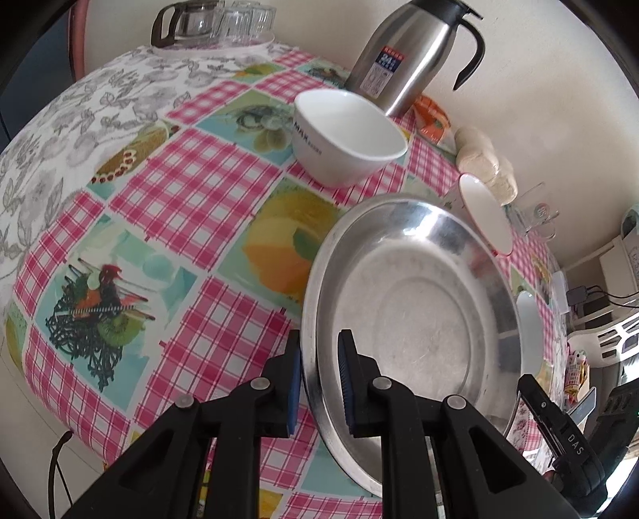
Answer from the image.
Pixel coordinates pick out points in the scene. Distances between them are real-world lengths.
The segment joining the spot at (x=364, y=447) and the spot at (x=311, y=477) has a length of 6 cm.
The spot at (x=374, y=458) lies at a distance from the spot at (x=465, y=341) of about 13 cm.
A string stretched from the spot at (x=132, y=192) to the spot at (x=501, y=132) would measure 68 cm.
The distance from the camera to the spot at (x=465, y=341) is 19 cm.
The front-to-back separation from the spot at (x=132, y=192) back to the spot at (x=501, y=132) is 21 cm.
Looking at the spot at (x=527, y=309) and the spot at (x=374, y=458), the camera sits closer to the spot at (x=374, y=458).
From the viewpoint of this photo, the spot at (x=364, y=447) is 12 cm away.
